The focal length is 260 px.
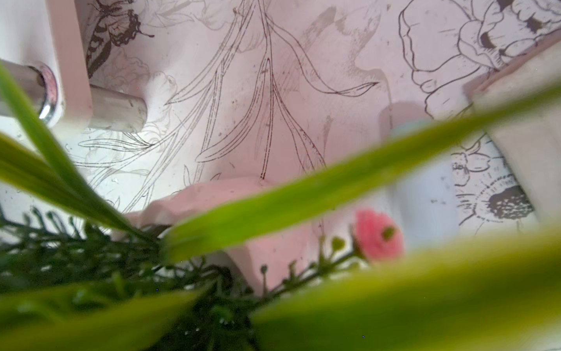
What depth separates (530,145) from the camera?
12.6 centimetres

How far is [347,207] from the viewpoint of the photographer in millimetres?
154

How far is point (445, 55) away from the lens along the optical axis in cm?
13.9

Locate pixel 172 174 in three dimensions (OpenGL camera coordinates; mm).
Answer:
(-77, 1, -185)

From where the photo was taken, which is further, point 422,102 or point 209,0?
point 209,0

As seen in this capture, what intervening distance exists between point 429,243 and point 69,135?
18.6 centimetres

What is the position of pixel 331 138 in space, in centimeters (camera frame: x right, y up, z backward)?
(3.0, 2.0, -15.6)

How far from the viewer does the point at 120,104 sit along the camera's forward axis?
167 millimetres

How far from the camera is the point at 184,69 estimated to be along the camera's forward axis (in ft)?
0.586

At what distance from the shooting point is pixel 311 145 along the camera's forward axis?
0.159 m

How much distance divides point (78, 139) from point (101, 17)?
0.296ft

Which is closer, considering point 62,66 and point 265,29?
point 62,66

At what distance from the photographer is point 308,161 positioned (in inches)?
6.29

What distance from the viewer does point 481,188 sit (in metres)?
0.138

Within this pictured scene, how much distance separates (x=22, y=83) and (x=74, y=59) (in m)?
0.027

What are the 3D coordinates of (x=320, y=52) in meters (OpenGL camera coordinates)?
(0.024, 0.068, -0.155)

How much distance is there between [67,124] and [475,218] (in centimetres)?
21.2

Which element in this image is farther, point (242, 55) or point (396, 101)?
point (242, 55)

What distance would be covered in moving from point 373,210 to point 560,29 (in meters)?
0.118

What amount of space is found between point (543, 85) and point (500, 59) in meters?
0.021

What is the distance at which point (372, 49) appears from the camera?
0.148 metres
